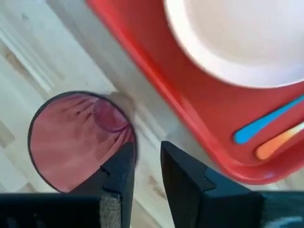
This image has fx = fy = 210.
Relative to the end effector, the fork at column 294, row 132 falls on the right.
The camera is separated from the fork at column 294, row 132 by 293 millimeters.
